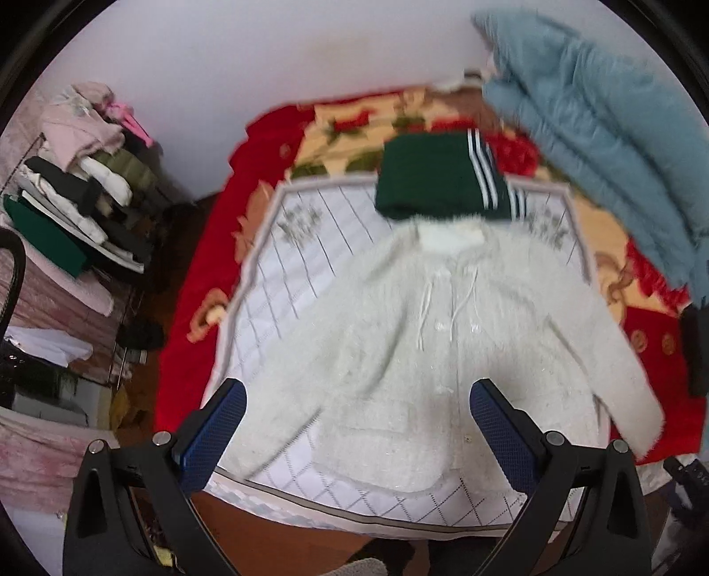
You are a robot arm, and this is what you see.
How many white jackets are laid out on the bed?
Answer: There is one white jacket laid out on the bed.
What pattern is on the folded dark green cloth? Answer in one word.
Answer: Stripes
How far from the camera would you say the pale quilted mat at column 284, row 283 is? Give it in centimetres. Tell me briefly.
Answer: Its depth is about 61.3 cm.
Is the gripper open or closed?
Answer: The gripper is open.
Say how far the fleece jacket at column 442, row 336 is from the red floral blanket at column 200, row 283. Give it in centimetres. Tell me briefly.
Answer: About 63.1 cm.
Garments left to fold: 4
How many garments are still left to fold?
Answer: There are 4 garments left to fold.
